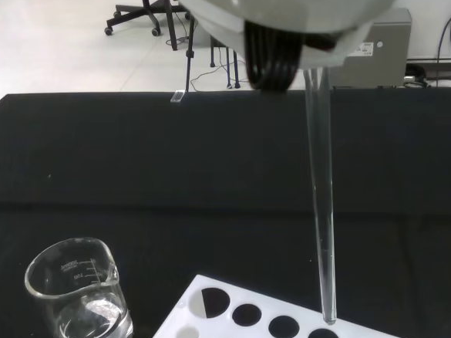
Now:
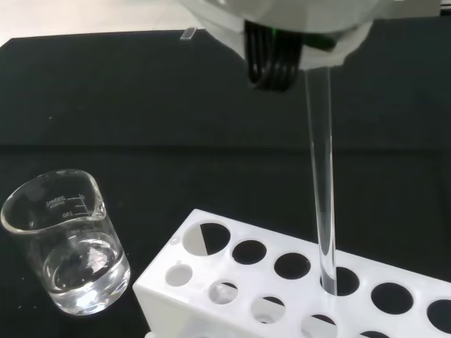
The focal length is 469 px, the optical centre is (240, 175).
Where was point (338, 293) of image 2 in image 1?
out of view
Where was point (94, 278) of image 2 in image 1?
[101, 333]
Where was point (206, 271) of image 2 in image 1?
[210, 332]
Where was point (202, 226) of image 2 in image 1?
[203, 291]
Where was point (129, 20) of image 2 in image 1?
[110, 64]
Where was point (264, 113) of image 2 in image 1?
[250, 175]
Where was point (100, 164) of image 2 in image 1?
[100, 223]
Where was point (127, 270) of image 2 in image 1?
[130, 326]
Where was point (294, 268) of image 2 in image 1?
[285, 330]
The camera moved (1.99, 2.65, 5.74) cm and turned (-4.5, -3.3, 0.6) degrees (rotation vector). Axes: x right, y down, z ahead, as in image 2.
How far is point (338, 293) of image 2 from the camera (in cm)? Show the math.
Match in image 1: out of view, so can't triangulate
Depth ≈ 26.5 cm
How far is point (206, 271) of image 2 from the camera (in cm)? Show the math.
Match in image 1: (210, 332)
Lens distortion: small
Without the rotation = (210, 332) rotated by (4.5, 3.3, -0.6) degrees = (239, 292)
Shift in x = 239 - 206 = 33 px
Pixels from centre = 239 - 240 = -1 px
Depth = (focal length * move right - pixels from centre * move ahead) / shift = (469 * 1.99 - (-1) * 5.74) / 33 = (933.31 - (-5.74)) / 33 = 939.05 / 33 = 28.5 cm
